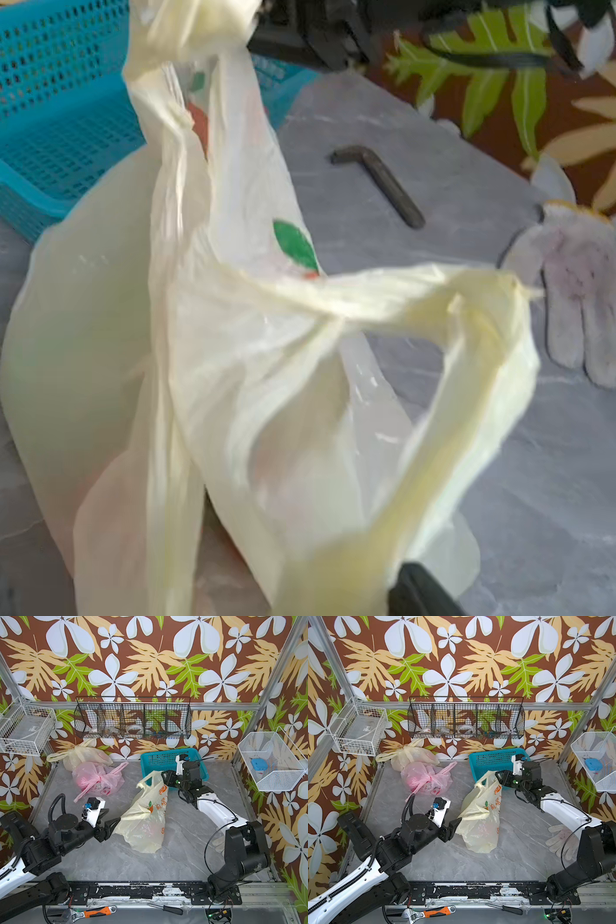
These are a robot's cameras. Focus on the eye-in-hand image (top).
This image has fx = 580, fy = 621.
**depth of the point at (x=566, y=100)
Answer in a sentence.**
The point at (x=566, y=100) sits about 72.6 cm away.

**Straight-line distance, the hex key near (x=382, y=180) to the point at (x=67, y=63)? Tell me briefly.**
About 35.8 cm.

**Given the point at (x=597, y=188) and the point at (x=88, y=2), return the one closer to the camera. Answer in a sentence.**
The point at (x=88, y=2) is closest.

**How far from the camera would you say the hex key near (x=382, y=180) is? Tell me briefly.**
Around 64.3 cm.

